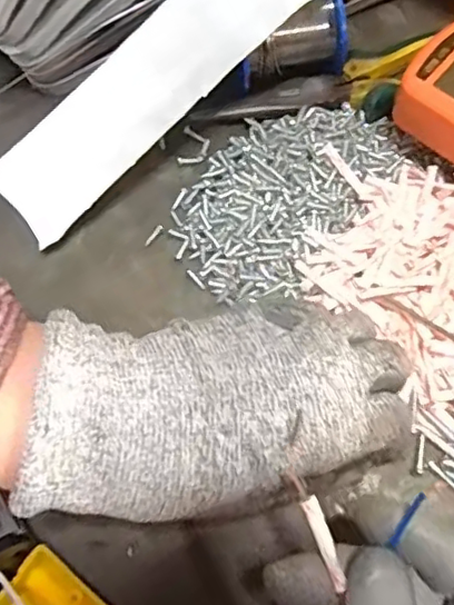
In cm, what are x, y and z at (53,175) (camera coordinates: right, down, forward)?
(-8.9, -6.8, 33.0)

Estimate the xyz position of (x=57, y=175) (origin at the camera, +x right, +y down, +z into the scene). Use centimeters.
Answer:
(-8.7, -6.8, 33.0)

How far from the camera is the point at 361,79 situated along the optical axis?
13.56 inches

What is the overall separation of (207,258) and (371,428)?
134 millimetres

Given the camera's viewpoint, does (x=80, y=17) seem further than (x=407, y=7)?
No

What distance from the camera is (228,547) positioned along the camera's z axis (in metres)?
0.290

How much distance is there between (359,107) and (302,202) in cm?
7.6

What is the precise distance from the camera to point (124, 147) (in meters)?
0.320

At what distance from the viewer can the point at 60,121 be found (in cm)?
33.3

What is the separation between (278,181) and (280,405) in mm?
146

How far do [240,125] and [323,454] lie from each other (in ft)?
0.673

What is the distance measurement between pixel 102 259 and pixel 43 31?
0.123m

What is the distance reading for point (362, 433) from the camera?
0.230 m

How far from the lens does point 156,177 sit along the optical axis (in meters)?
0.351

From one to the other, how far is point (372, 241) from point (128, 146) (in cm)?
13.4

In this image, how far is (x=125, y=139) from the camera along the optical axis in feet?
1.050

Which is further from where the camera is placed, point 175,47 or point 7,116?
point 7,116

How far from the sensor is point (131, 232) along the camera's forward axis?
1.114 feet

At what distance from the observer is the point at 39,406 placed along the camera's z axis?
0.706ft

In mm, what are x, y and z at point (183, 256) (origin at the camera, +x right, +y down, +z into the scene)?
(-22, -26, 332)
